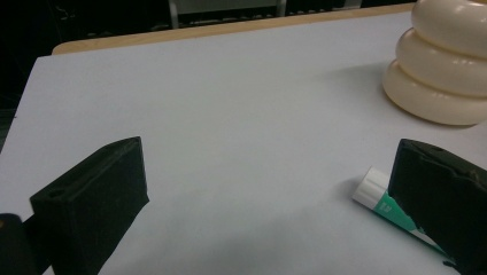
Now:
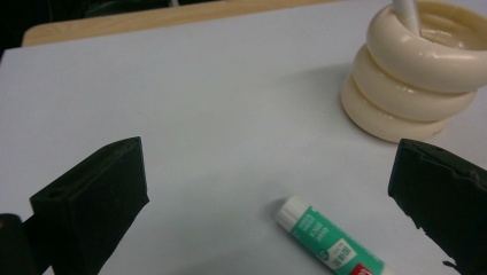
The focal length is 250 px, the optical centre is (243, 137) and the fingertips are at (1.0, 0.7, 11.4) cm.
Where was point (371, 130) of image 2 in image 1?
[424, 114]
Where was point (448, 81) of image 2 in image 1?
out of view
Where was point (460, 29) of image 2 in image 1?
out of view
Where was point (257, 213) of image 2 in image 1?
[329, 194]
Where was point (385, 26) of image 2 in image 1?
[435, 1]
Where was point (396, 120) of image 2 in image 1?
[455, 99]
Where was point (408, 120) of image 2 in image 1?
[470, 97]
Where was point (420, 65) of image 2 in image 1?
[484, 31]
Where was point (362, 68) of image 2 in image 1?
[409, 50]
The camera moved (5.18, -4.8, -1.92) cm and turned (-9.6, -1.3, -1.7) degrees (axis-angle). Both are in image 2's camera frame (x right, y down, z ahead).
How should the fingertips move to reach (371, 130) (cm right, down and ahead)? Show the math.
Match in image 1: (424, 114)
Lens distortion: small
With the camera's turn undone = (424, 114) rotated by (9.6, 1.3, 1.7) degrees = (439, 76)
Disparity in x = 439 - 371 = 68 px
Pixels from centre = 439 - 243 = 196 px
Depth = (focal length * move right - pixels from centre * move ahead) / disparity = (250 * 5.18 - 196 * (-1.92)) / 68 = (1295 - (-376.32)) / 68 = 1671.32 / 68 = 24.6 cm
Right of the camera = (x - centre x) * depth / focal length = (371 - 243) * 24.6 / 250 = 12.6 cm
Down from the camera = (y - centre y) * depth / focal length = (130 - 137) * 24.6 / 250 = -0.7 cm
Offset = (right, down, depth) - fingertips = (12.6, -0.7, 24.6) - (1.0, 0.7, 11.4) = (11.6, -1.4, 13.2) cm
Would the fingertips close on that exact spot? no
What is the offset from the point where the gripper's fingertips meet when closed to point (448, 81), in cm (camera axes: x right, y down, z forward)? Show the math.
Match in image 1: out of view, so can't triangulate
Estimated depth: about 17.8 cm
Right of the camera: about 14.8 cm
Down from the camera: about -4.0 cm
Offset = (right, down, depth) - fingertips = (14.8, -4.0, 17.8) - (1.0, 0.7, 11.4) = (13.8, -4.7, 6.4) cm
Would the fingertips close on that exact spot? no
